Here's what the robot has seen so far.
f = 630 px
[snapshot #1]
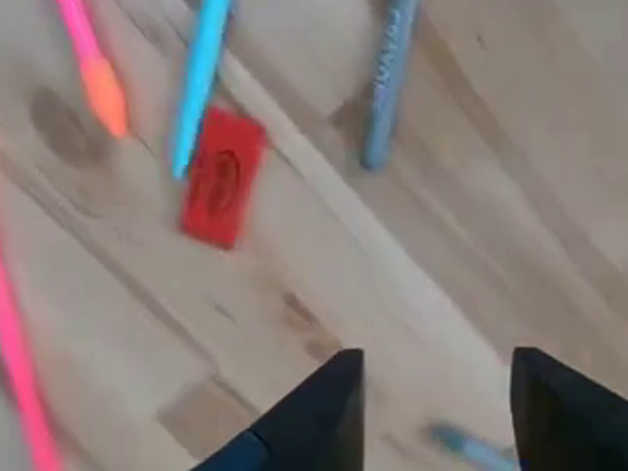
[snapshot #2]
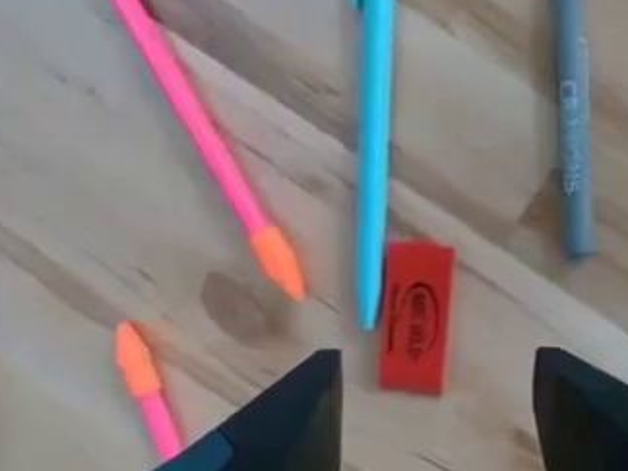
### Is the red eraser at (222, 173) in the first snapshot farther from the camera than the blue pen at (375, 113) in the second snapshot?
Yes.

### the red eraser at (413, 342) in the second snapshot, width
2.1cm.

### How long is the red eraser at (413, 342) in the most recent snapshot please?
5.0cm.

